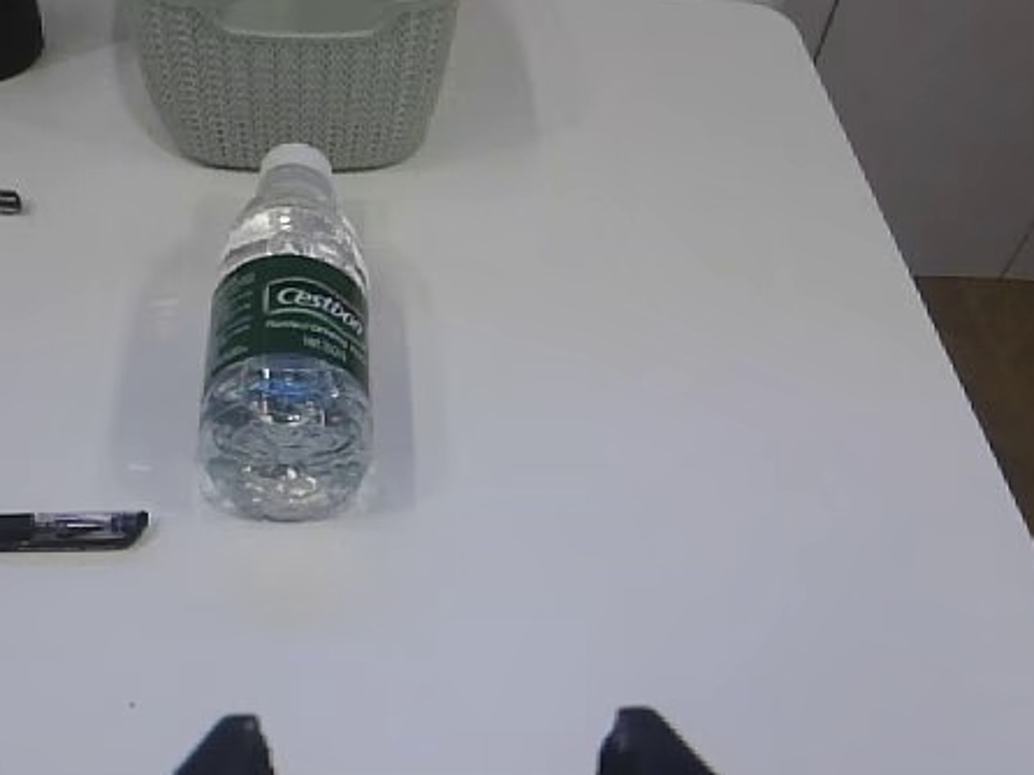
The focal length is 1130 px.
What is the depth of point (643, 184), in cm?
56.5
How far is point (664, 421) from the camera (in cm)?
46.6
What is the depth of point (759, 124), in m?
0.606
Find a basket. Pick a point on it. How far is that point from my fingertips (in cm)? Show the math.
Where the fingertips would meet: pixel (432, 744), depth ≈ 12.1 cm
Basket: pixel (295, 73), depth ≈ 49.6 cm
Forward = object depth - fingertip depth = 49.6 - 12.1 = 37.5 cm
Right of the fingertips ≈ -6.3 cm
Down from the fingertips ≈ -21.3 cm
Distance = √(forward² + right² + down²) = √(37.5² + (-6.3)² + (-21.3)²) = 43.6 cm
